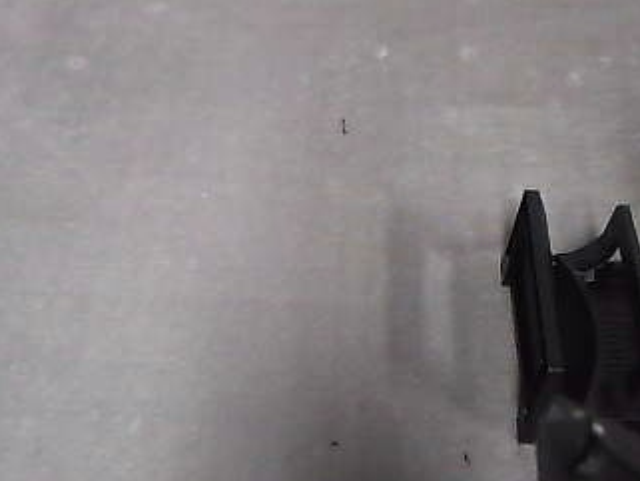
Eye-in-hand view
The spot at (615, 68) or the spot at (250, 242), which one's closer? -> The spot at (250, 242)
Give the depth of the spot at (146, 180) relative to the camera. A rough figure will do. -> Roughly 62cm
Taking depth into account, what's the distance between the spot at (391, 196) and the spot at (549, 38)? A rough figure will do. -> Roughly 20cm
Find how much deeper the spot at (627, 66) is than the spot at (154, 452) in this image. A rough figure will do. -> Roughly 19cm
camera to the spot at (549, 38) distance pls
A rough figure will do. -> Roughly 71cm
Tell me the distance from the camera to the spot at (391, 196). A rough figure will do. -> Roughly 61cm
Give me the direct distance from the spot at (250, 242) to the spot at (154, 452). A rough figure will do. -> Roughly 15cm
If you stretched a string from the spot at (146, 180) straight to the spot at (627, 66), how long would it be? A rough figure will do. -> Roughly 36cm
